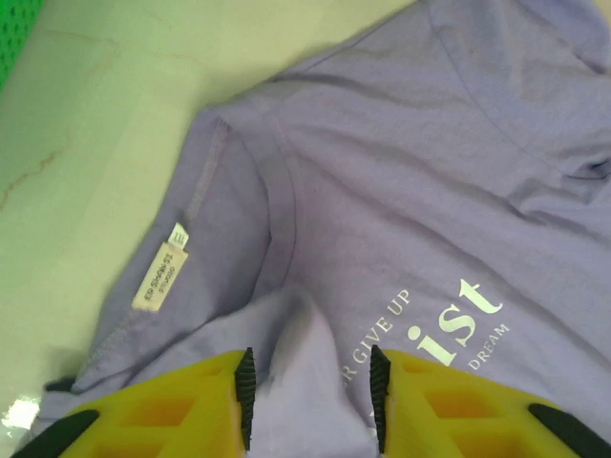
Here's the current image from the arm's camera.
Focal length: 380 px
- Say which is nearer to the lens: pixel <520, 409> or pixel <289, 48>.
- Pixel <520, 409>
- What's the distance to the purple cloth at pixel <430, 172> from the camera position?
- 259 mm
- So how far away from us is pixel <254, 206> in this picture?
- 233 mm
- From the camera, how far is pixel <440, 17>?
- 249 mm
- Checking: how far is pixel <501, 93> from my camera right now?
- 266 mm
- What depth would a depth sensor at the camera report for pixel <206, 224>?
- 227 mm
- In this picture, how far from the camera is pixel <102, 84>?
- 205 mm
